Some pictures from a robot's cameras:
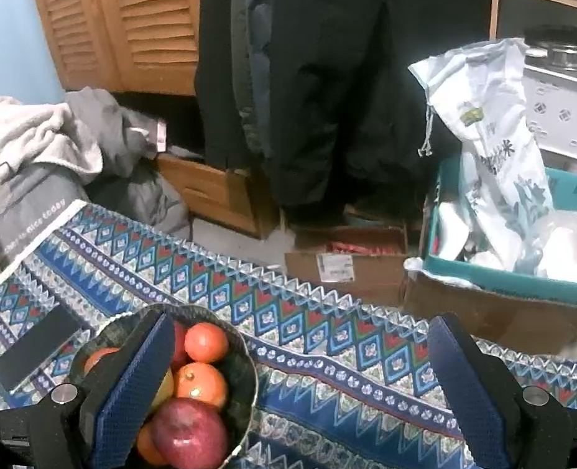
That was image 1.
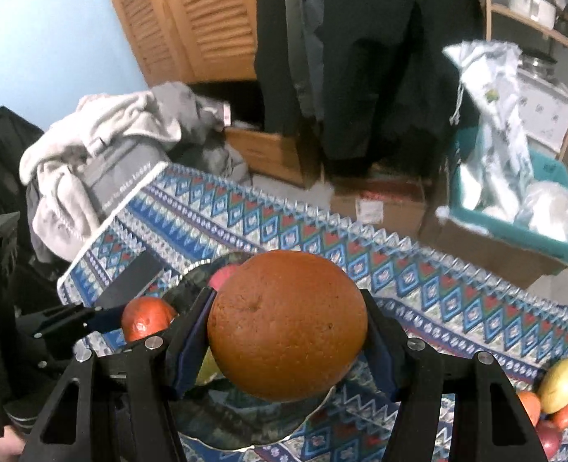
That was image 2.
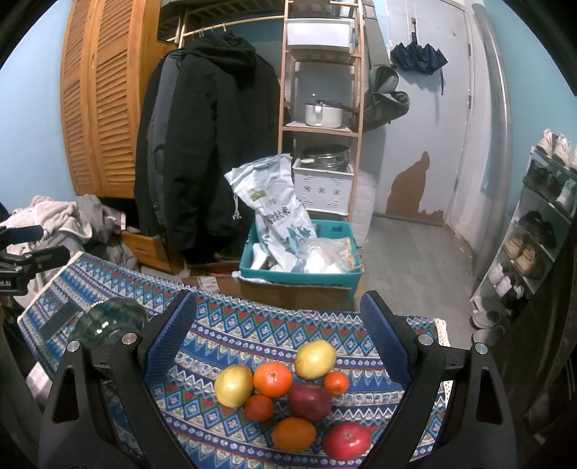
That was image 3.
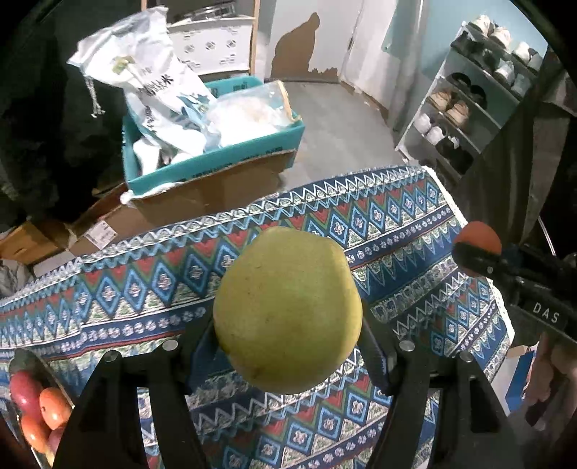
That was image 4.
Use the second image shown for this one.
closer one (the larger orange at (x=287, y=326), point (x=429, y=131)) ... The larger orange at (x=287, y=326)
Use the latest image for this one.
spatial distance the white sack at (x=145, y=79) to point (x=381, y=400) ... 57.9 cm
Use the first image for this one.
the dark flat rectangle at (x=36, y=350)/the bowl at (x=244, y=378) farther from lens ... The dark flat rectangle
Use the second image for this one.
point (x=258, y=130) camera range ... 85.5 cm
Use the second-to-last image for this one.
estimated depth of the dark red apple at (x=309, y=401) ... 25.9 cm
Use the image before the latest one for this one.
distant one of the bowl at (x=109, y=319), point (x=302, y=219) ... Point (x=302, y=219)
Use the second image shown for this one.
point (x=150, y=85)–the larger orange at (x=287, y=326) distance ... 126.4 cm
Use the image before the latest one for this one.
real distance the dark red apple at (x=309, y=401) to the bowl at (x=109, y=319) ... 48.0 cm
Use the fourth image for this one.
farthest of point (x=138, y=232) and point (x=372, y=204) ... Point (x=138, y=232)
